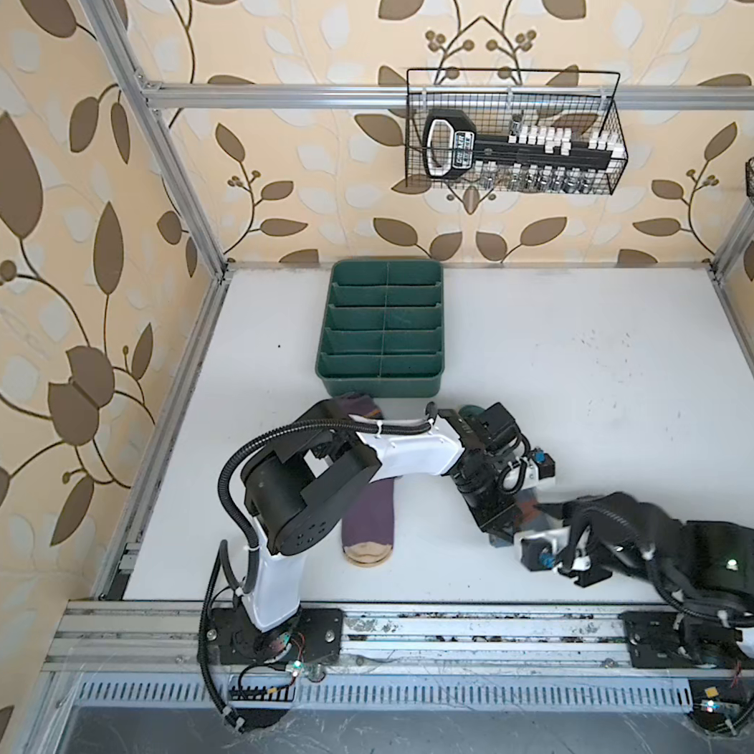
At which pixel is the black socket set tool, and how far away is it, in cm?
(453, 148), 85.2 cm
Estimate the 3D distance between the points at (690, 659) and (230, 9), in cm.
118.1
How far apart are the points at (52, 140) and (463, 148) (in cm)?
59.9
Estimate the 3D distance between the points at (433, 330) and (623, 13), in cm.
62.1
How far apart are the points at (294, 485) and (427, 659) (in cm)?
41.4
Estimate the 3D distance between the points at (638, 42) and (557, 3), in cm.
15.5
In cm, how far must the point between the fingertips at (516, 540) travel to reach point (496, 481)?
12.2
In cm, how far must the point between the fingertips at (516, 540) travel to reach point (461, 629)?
15.0
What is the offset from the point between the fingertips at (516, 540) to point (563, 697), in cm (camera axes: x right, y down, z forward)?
4.6, 16.1, -12.0
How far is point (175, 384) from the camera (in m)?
1.089
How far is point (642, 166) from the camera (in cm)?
105.6
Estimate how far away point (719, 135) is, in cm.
100.4
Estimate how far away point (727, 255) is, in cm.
120.3
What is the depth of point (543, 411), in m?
1.042
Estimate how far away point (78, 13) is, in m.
0.805
